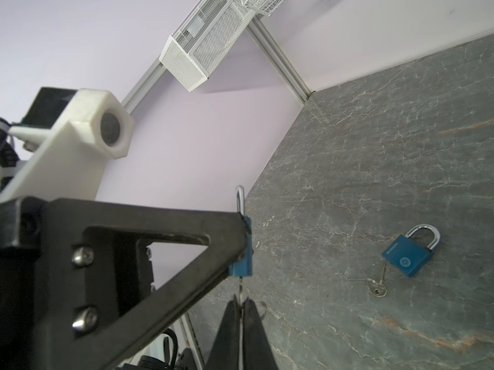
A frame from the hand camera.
Prompt: In this wrist-cam shot, should you move up or down to point straight at the held padlock at (243, 266)?
Response: up

Prompt: what is distance of the held padlock at (243, 266) to the camera
[centimeters] Round it.
Response: 9 cm

